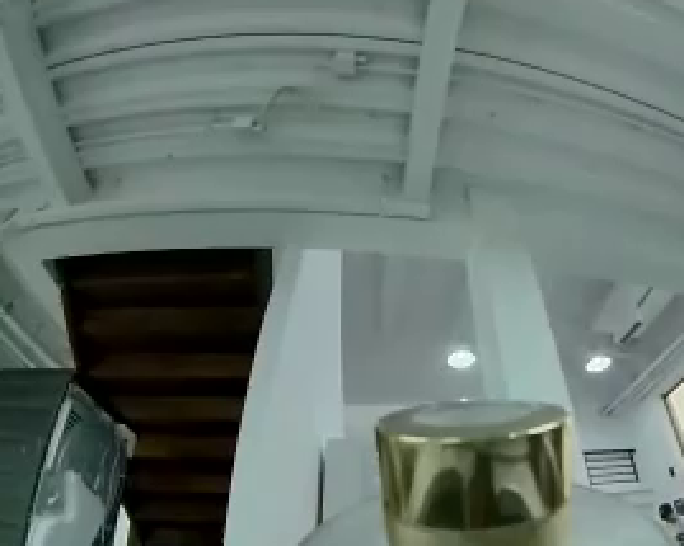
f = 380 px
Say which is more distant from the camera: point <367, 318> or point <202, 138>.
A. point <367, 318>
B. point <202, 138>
A
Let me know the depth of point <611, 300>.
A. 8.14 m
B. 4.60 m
B
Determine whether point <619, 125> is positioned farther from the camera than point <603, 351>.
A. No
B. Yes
A
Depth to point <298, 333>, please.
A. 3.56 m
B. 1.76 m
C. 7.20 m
B
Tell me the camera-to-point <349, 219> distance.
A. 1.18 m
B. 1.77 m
B
